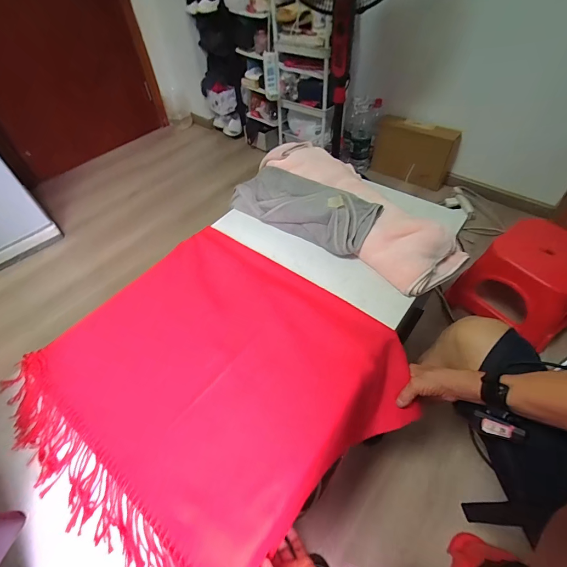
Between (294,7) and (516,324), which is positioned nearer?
(516,324)

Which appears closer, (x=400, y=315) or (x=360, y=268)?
(x=400, y=315)

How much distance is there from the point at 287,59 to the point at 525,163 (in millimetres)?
1007

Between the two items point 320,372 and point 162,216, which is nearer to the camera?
point 320,372

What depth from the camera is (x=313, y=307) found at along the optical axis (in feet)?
1.954

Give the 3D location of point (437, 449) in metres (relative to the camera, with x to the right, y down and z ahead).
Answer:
(0.407, 0.439, 0.850)

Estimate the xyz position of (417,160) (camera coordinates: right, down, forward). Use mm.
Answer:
(591, -540, 1415)

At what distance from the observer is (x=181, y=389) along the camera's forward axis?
0.525m

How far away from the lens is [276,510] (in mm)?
448

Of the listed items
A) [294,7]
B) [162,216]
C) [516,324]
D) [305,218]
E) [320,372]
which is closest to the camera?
[320,372]

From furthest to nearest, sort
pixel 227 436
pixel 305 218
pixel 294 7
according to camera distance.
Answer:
pixel 294 7 → pixel 305 218 → pixel 227 436

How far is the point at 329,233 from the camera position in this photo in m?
0.671

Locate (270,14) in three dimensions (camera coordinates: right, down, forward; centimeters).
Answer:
(-5.1, -102.4, 122.2)

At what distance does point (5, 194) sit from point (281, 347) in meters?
1.297

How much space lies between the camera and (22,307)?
1.322 metres

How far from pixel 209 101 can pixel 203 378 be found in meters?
1.633

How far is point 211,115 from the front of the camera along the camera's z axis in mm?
1809

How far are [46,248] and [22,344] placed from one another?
409 mm

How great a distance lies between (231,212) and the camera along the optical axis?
0.815 m

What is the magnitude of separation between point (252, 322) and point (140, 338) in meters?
0.204

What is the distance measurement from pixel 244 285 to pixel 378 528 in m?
0.655

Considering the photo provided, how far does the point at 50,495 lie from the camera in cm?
43.9

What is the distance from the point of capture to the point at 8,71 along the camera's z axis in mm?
1542
